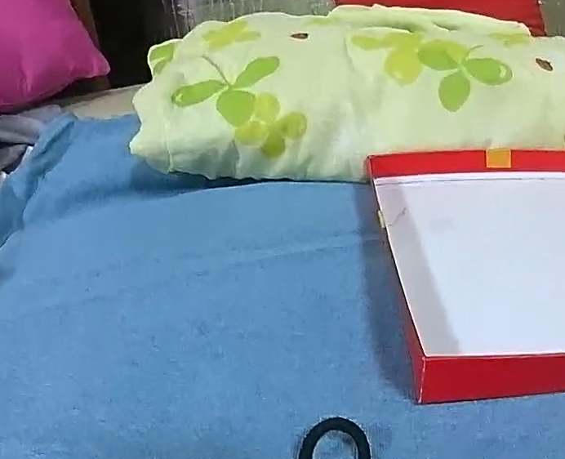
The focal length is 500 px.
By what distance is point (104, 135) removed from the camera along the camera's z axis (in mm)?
604

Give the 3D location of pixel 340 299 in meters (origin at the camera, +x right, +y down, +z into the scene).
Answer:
(0.038, 0.045, 0.324)

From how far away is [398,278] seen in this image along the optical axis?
0.30m

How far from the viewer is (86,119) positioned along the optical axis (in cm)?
65.1

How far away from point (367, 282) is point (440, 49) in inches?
10.48

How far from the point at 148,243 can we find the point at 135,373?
164 millimetres

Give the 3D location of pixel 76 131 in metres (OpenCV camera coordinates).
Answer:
(-0.268, -0.142, 0.623)

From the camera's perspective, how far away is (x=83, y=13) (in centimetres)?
84.4

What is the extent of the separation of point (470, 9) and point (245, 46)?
1.898 ft

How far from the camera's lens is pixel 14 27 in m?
0.66

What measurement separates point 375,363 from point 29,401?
8.51 inches

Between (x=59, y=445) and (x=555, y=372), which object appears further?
(x=59, y=445)

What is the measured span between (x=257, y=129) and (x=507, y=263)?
24.8cm

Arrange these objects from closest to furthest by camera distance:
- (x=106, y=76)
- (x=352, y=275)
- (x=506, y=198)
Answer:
(x=352, y=275) < (x=506, y=198) < (x=106, y=76)

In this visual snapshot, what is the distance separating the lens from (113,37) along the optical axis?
961 mm

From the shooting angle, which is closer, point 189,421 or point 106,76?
point 189,421

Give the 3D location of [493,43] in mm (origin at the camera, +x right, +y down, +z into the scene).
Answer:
(213, -202, 463)

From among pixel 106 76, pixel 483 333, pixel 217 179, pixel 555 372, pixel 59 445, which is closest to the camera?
pixel 555 372

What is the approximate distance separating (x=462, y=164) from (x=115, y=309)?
1.077 ft

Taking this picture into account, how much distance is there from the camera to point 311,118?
17.94 inches

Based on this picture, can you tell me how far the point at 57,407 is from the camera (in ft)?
0.88

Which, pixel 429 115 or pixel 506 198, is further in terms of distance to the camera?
pixel 429 115

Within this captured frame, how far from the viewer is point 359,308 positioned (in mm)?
313
